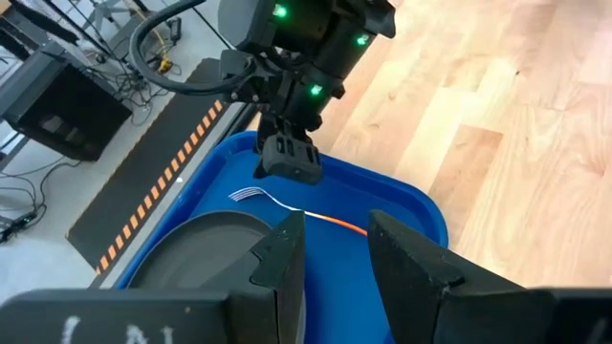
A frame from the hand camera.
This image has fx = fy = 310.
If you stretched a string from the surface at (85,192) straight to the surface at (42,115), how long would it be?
577 millimeters or so.
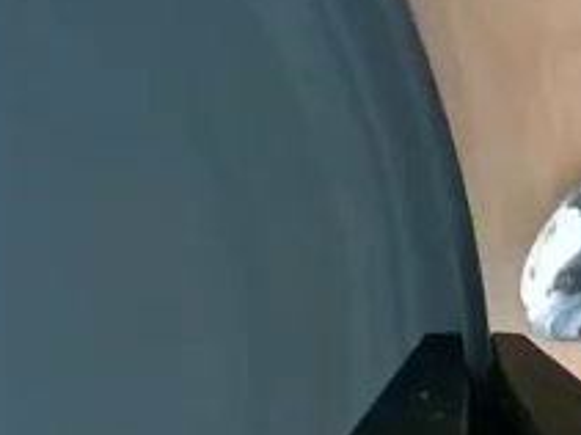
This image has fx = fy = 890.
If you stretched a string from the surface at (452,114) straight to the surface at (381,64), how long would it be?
178 millimeters or so.
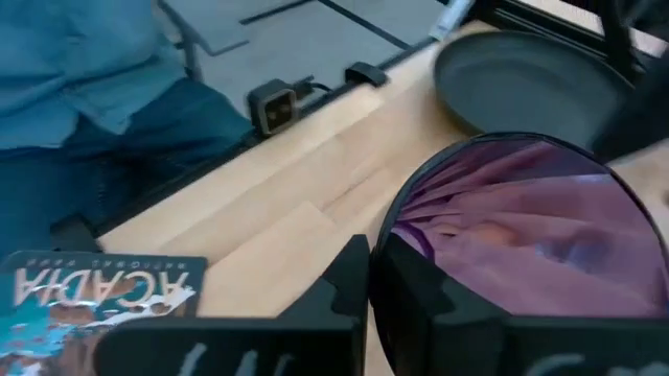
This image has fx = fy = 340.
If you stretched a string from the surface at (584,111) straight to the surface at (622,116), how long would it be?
373 millimeters or so.
